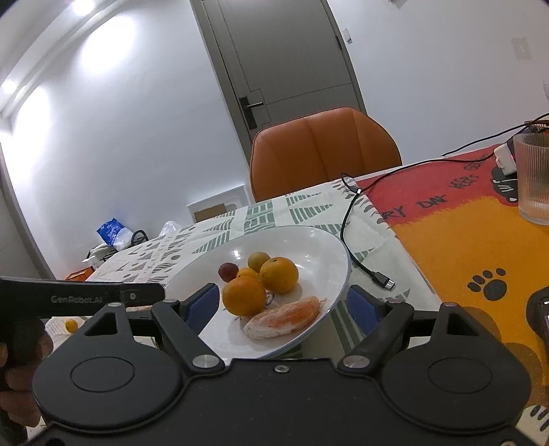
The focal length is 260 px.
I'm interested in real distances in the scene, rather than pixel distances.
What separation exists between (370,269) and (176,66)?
184.7 cm

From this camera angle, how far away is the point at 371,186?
0.47 metres

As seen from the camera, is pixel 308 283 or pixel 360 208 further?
pixel 360 208

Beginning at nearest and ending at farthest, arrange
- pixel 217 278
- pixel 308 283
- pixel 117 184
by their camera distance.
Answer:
pixel 308 283, pixel 217 278, pixel 117 184

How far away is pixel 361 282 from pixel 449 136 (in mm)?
903

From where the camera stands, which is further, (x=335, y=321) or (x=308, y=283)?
(x=308, y=283)

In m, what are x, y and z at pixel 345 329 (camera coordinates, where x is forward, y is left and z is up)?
(0.192, -0.051, -0.083)

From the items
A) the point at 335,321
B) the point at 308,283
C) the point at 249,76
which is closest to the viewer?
the point at 335,321

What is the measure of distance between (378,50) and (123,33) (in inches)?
72.50

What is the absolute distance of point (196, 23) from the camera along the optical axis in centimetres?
130.3

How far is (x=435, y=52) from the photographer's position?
631mm

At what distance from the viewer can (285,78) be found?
4.910 ft

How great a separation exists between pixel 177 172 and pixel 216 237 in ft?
4.85

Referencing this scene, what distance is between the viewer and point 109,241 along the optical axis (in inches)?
66.18

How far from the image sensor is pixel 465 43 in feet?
1.53

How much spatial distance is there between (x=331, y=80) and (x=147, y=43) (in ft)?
4.54

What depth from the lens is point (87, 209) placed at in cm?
179.5

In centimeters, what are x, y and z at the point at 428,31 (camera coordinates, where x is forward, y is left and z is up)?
(59.4, -52.1, 69.4)

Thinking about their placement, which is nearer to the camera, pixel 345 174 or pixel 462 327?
pixel 462 327

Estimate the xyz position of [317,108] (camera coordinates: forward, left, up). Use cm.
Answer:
(157.9, -23.7, 79.0)

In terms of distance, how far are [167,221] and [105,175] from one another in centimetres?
68.5

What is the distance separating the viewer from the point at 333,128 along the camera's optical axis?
78.1 centimetres

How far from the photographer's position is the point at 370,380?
0.05 meters
